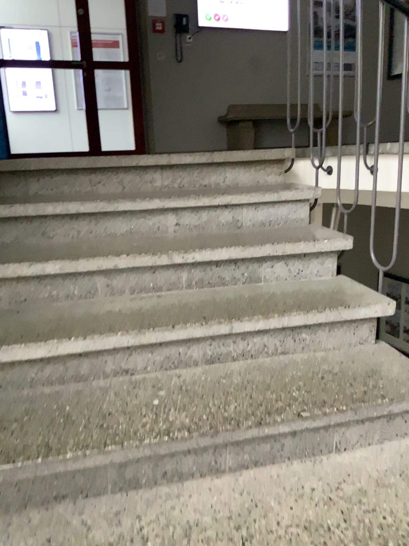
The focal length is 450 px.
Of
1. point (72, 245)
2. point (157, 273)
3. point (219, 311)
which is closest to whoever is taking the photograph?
point (219, 311)

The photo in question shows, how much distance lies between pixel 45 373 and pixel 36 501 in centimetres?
35

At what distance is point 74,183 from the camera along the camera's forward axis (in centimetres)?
204

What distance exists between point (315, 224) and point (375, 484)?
1.08m

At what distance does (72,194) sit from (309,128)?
3.61ft

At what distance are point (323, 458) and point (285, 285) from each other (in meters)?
0.64

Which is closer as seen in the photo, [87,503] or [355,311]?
[87,503]

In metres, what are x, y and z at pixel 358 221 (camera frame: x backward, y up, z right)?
(-1.68, 0.17, 0.57)

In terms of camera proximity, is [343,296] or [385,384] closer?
[385,384]

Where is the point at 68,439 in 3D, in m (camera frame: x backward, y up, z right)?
(-1.11, -0.42, -0.33)

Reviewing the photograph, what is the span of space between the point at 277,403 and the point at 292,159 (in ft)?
4.35

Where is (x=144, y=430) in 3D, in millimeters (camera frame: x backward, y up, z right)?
(-1131, -407, -146)

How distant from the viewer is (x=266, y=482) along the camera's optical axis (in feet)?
3.85

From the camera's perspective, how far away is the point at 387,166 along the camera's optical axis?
152cm

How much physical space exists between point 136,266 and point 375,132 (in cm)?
93

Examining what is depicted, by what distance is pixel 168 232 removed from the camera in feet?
6.05

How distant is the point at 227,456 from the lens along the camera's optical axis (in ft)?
3.89

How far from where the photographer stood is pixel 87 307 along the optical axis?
1577mm

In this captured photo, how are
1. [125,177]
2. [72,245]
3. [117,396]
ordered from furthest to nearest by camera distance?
1. [125,177]
2. [72,245]
3. [117,396]

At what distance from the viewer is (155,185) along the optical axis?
6.95 feet

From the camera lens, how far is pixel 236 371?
1428mm

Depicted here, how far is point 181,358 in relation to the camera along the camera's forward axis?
1.41 m

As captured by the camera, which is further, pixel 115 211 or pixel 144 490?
pixel 115 211
